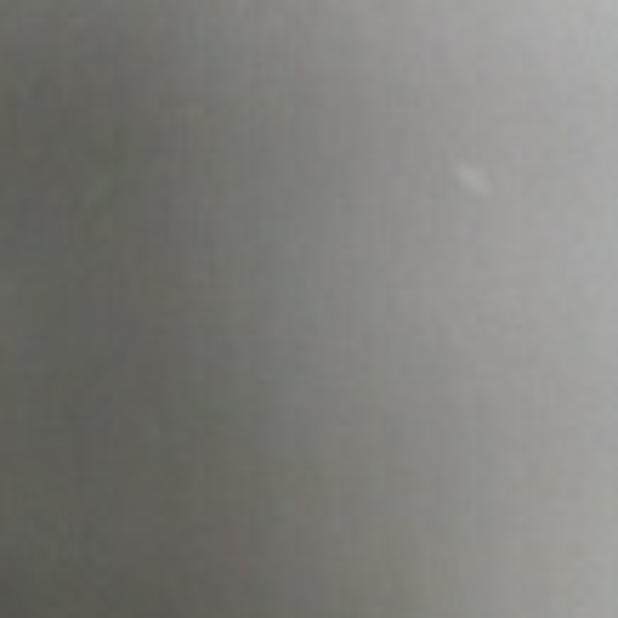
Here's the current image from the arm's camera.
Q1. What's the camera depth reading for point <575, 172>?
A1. around 14.1 cm

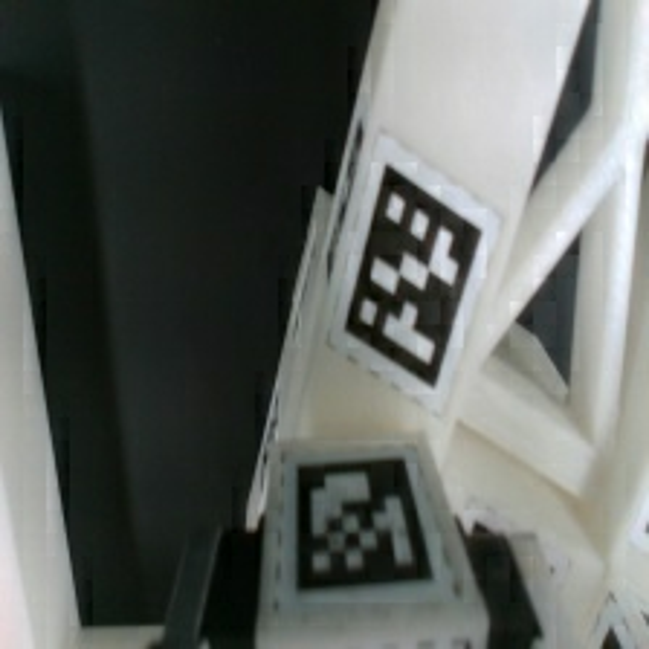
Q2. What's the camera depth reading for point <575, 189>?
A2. around 9.4 cm

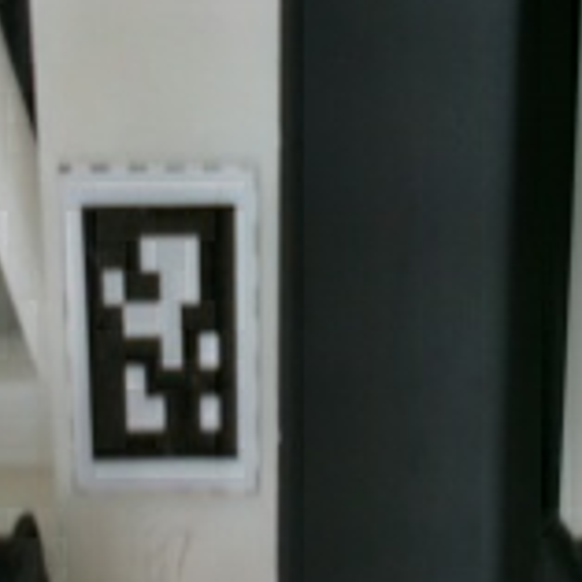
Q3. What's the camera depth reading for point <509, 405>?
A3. around 18.9 cm

